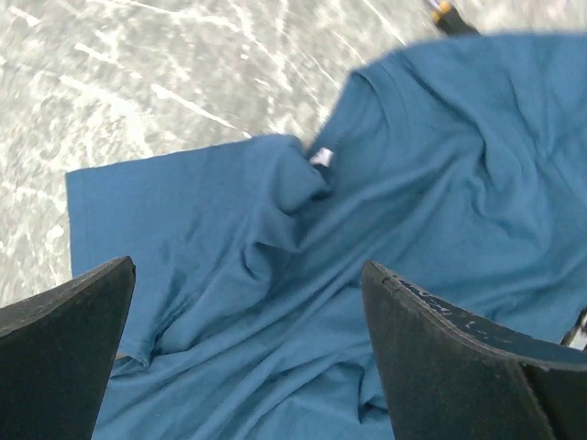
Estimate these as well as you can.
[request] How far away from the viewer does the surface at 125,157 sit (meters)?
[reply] 0.389
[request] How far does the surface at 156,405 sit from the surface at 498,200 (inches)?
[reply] 13.1
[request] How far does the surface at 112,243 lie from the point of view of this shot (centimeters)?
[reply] 37.1
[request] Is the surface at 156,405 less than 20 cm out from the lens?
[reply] No
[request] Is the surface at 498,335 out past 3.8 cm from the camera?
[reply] Yes
